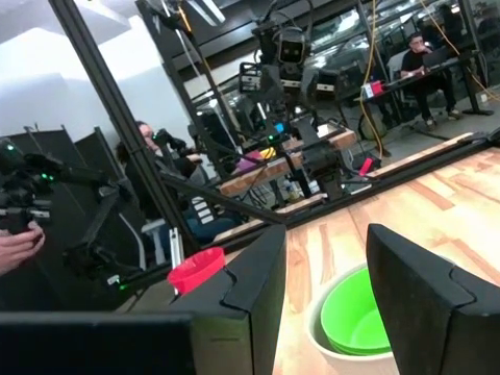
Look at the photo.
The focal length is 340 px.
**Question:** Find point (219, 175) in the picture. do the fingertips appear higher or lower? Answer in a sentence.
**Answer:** The fingertips are lower in the picture.

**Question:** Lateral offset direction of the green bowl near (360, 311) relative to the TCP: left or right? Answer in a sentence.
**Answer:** Relative to my fingers, the green bowl near (360, 311) is on my right.

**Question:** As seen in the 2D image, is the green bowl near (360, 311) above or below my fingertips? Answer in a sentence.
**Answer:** In the 2D image, the green bowl near (360, 311) is below the fingertips.

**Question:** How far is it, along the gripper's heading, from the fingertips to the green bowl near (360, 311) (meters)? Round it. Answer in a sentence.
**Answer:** Along where the gripper points, the separation between its tips and the green bowl near (360, 311) is 0.18 meters.

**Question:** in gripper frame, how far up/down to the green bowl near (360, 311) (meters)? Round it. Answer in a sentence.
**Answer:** The TCP, moving up or down in the gripper frame to center on the green bowl near (360, 311), needs to go 0.19 meters down.

